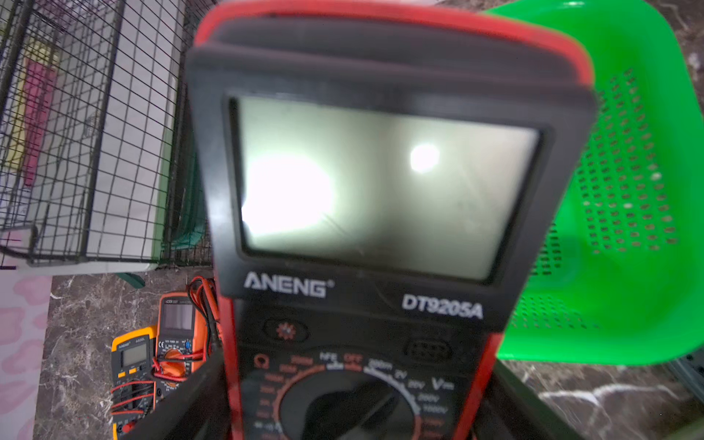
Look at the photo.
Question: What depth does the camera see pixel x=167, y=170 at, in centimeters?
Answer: 22.8 cm or so.

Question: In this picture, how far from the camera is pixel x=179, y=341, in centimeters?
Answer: I'd estimate 34.2 cm.

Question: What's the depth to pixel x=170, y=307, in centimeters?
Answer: Roughly 35.8 cm.

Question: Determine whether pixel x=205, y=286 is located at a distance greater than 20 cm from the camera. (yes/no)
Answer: Yes

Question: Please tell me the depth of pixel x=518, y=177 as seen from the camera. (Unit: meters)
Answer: 0.047 m, roughly.

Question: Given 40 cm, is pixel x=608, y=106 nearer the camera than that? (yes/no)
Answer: Yes

